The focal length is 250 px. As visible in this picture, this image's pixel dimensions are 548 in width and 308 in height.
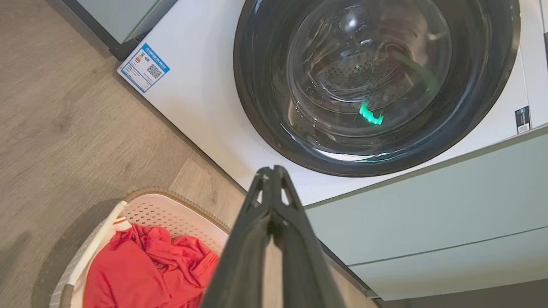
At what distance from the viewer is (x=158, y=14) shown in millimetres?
465

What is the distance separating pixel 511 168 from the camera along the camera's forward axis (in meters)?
0.581

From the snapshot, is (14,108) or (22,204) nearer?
(22,204)

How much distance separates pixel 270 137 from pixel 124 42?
37.5 centimetres

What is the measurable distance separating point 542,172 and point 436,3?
0.539 metres

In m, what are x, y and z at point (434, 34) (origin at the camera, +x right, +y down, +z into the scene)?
(0.280, -0.210, 0.412)

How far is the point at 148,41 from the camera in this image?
19.44 inches

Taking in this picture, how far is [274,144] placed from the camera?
57.3cm

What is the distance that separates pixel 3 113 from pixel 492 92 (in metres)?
0.850

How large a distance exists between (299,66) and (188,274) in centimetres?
45.1

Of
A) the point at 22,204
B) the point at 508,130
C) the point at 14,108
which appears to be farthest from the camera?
the point at 508,130

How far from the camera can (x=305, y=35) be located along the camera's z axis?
1.462 feet

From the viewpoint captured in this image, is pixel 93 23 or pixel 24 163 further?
pixel 93 23

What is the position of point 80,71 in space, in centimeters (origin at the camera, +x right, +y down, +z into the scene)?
(-42.0, -17.9, 52.4)

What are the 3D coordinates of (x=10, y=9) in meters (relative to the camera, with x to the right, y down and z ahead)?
(-0.518, -0.283, 0.449)

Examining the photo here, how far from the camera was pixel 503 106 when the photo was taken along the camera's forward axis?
466 mm

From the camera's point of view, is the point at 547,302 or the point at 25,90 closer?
the point at 25,90

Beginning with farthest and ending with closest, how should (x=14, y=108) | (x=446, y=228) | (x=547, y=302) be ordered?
1. (x=547, y=302)
2. (x=446, y=228)
3. (x=14, y=108)

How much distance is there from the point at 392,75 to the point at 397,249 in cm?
70.5

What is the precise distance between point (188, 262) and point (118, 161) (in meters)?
0.255

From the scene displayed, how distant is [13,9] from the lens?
45.4 cm

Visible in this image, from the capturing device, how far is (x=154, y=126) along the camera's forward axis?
62.2 cm

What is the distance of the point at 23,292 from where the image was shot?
0.341 meters
